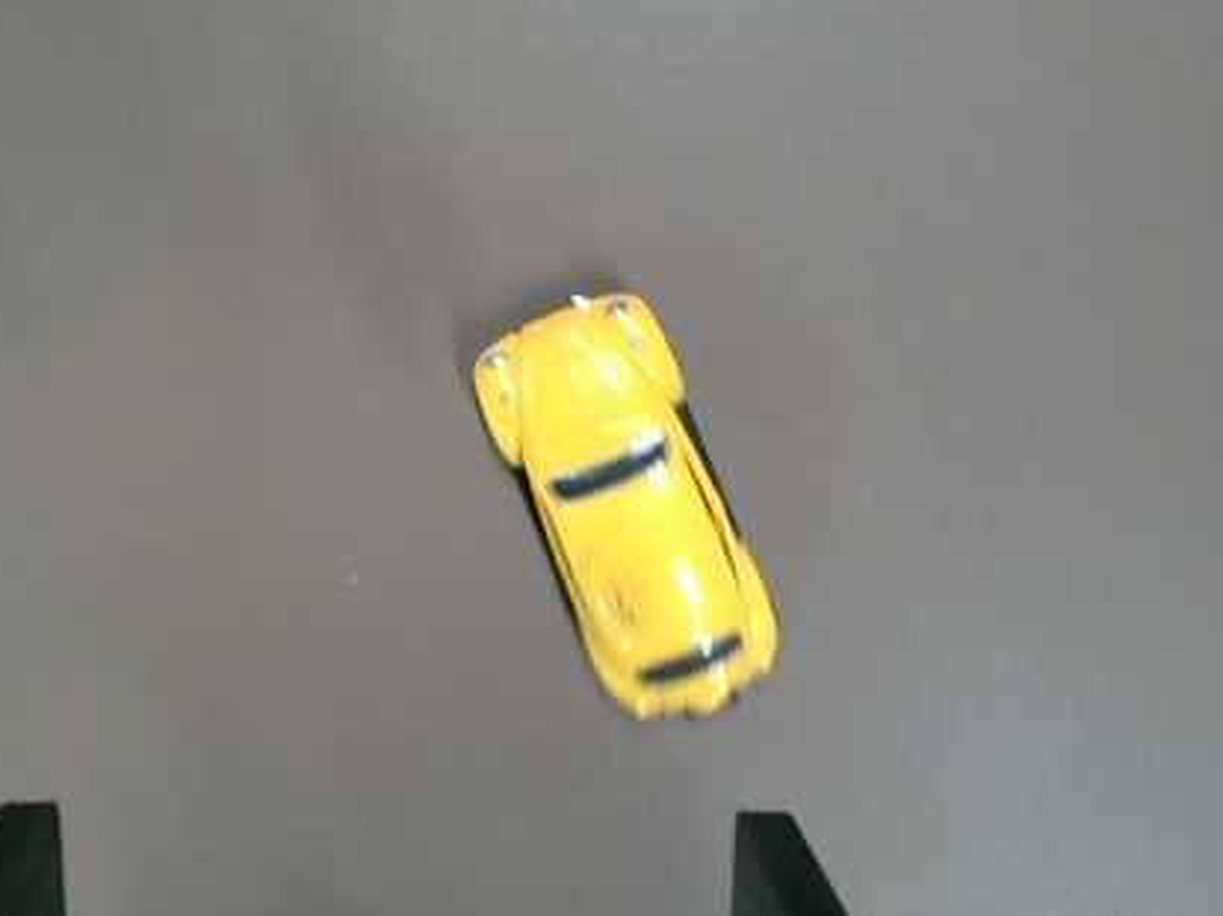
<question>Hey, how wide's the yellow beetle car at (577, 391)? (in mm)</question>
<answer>About 42 mm across.</answer>
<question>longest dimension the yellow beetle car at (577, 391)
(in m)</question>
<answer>It comes to about 0.101 m.</answer>
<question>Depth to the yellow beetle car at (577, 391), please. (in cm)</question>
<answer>It's roughly 25.8 cm from the lens.</answer>
